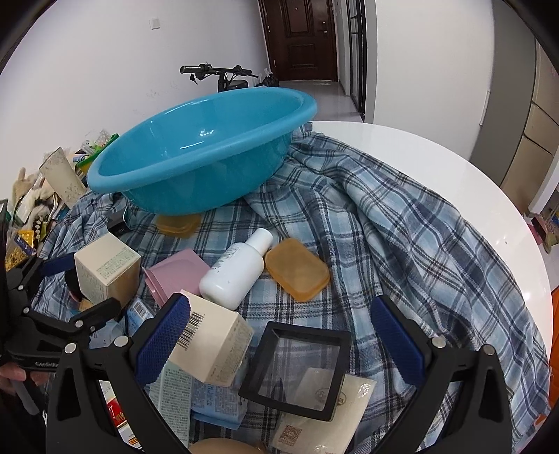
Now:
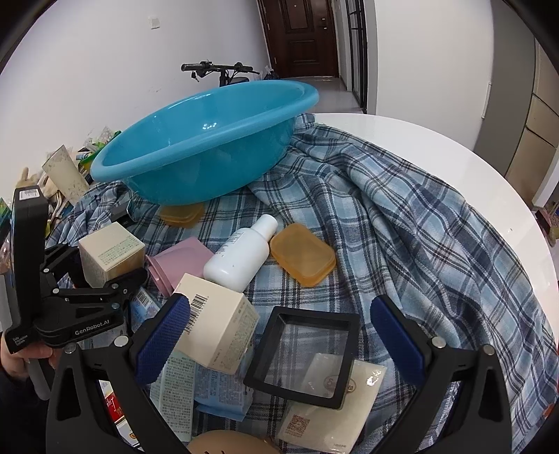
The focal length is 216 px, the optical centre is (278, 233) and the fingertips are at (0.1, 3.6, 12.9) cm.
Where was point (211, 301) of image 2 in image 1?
[207, 319]
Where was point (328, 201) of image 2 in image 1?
[324, 217]
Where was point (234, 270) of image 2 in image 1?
[229, 286]
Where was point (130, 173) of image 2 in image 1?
[127, 186]
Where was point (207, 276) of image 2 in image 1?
[203, 291]
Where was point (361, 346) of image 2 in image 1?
[352, 360]
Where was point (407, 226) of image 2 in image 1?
[401, 243]
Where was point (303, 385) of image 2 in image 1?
[295, 396]
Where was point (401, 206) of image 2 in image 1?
[396, 222]
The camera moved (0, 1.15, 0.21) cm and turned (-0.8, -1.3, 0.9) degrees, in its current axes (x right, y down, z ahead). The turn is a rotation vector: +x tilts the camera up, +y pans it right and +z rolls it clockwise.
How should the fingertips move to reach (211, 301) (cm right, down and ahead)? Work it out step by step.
Match in image 1: (207, 319)
Lens distortion: too large to triangulate
Estimated depth ≈ 12.3 cm
Right of the camera ≈ -4.1 cm
Down from the camera ≈ 4.2 cm
Offset = (right, down, depth) - fingertips = (-4.1, 4.2, 12.3) - (0.1, 3.6, 12.9) = (-4.2, 0.6, -0.6) cm
Between the fingers? maybe
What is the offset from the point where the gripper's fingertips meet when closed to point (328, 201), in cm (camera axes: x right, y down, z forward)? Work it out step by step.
Match in image 1: (324, 217)
Lens distortion: too large to triangulate
Estimated depth ≈ 20.9 cm
Right of the camera ≈ 5.1 cm
Down from the camera ≈ -3.2 cm
Offset = (right, down, depth) - fingertips = (5.1, -3.2, 20.9) - (0.1, 3.6, 12.9) = (5.0, -6.8, 8.0) cm
Between the fingers? no
